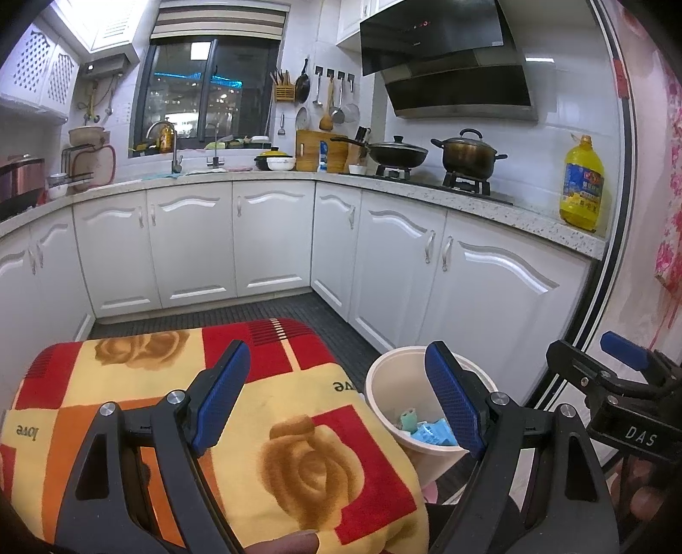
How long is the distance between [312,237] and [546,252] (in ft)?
4.14

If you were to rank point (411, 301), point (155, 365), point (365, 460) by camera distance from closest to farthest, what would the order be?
point (365, 460) → point (155, 365) → point (411, 301)

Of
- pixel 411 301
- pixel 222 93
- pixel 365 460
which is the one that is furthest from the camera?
pixel 222 93

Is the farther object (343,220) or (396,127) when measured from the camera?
(396,127)

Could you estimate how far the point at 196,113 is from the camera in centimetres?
143.6

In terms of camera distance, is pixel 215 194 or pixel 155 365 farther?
pixel 215 194

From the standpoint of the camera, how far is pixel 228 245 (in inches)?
51.41

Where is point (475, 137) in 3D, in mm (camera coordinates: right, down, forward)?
(553, -573, 875)

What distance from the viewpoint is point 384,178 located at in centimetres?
102.8

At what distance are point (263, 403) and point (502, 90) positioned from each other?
133.5 centimetres

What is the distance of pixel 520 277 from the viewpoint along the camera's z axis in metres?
0.54

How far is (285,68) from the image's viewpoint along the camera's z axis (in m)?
1.44

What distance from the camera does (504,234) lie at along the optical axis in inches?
22.14

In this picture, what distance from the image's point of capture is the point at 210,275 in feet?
4.31

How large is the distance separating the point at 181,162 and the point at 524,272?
72.08 inches

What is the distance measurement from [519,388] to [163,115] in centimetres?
240.8

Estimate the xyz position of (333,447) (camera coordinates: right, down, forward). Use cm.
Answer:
(-0.8, 18.5, 24.4)

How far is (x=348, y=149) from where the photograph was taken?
1723mm

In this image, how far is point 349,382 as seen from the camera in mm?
348

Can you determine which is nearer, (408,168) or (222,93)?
(408,168)

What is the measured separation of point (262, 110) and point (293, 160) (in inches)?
28.32

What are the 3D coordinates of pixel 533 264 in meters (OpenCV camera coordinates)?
(0.456, -0.030, 0.502)

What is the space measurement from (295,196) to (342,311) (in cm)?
67.4
